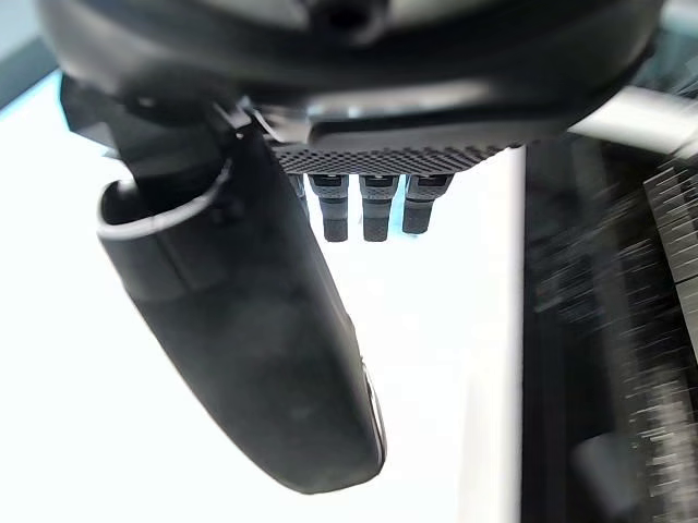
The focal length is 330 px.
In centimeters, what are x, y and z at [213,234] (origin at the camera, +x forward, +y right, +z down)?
(5.1, -2.1, -0.5)

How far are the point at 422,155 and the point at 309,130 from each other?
0.098ft

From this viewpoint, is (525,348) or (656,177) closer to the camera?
(525,348)

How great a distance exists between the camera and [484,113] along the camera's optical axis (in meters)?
0.050

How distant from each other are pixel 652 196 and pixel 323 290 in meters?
0.532

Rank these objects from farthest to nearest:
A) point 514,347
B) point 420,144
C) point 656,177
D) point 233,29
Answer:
point 656,177
point 514,347
point 420,144
point 233,29

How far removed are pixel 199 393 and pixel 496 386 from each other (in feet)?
0.785

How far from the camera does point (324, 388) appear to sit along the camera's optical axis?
2.70 inches

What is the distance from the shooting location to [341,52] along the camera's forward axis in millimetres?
42

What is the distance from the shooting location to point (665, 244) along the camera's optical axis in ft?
1.223

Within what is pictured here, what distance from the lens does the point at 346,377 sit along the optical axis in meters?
0.070

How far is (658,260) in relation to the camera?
1.180ft

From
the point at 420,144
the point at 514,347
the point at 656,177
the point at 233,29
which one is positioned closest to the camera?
the point at 233,29

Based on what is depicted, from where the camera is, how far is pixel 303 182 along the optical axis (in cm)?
15.4

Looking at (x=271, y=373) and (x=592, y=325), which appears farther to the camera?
(x=592, y=325)

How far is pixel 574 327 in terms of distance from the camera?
0.303 m

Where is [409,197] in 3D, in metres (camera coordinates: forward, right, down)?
(0.147, 0.025, -0.030)

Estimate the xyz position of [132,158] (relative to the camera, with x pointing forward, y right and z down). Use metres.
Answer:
(0.050, -0.033, -0.016)

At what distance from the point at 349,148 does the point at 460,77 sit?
2.5 centimetres

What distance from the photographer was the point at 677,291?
0.337 metres

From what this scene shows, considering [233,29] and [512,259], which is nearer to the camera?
[233,29]

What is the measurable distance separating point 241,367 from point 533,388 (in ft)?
0.904
